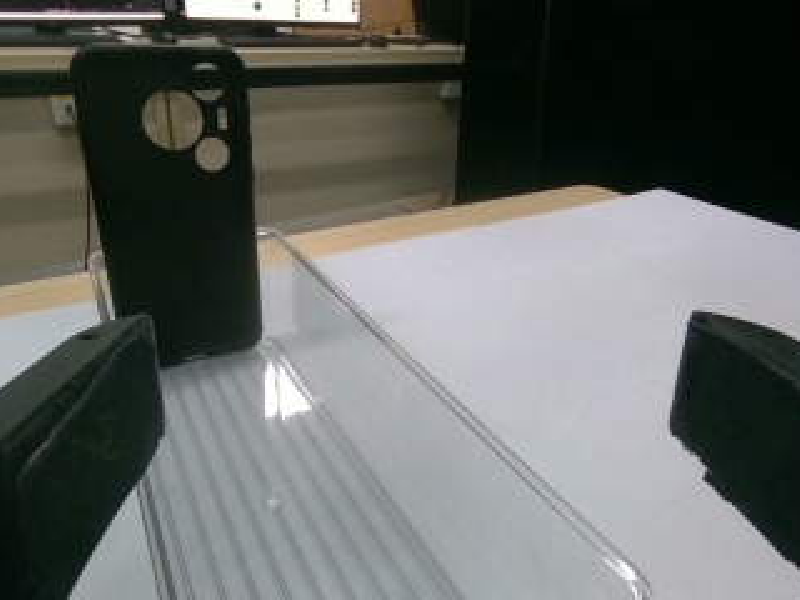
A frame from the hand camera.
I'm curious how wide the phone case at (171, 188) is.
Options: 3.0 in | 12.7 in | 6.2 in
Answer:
3.0 in
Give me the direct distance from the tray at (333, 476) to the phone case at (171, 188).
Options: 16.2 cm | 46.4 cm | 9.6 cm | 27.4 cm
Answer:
16.2 cm
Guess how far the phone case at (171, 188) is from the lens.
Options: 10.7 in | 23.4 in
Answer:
10.7 in
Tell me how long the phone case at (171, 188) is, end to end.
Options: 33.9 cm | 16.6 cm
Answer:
16.6 cm
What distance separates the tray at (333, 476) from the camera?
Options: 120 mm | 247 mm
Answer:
247 mm
